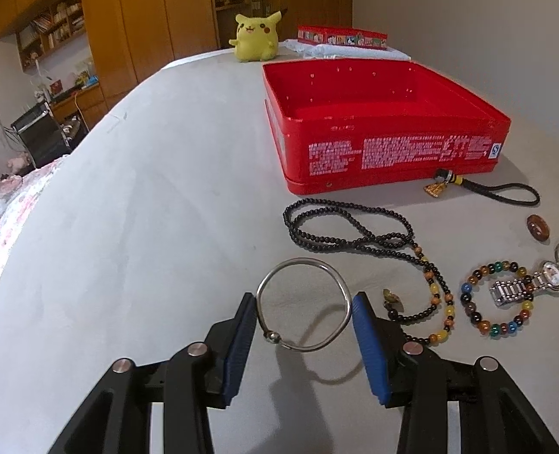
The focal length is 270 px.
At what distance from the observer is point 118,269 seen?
17.9cm

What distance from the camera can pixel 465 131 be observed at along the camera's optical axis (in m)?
0.186

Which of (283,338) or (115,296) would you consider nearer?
(283,338)

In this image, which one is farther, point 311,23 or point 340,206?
point 311,23

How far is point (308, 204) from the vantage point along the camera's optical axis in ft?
0.683

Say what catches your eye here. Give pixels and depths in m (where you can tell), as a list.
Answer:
- open red tin [381, 127]: 0.180 m
- silver bangle [302, 304]
- black bead necklace [347, 230]

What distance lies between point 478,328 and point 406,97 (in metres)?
0.385

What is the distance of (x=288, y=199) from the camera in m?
0.214

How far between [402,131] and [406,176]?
0.157ft

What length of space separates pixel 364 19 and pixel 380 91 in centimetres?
235.5

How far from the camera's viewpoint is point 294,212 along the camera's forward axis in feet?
0.668

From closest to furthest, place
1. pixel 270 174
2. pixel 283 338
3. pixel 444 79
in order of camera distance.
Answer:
pixel 283 338 < pixel 270 174 < pixel 444 79

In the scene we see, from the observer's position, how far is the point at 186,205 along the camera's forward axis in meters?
0.222

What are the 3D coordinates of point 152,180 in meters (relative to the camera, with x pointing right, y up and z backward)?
(-0.137, 0.050, -0.258)

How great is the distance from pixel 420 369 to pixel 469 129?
22.4 centimetres

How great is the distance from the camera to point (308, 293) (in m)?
0.153

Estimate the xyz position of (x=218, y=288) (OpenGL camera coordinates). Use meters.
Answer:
(-0.039, -0.039, -0.162)

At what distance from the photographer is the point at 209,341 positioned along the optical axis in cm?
8.6
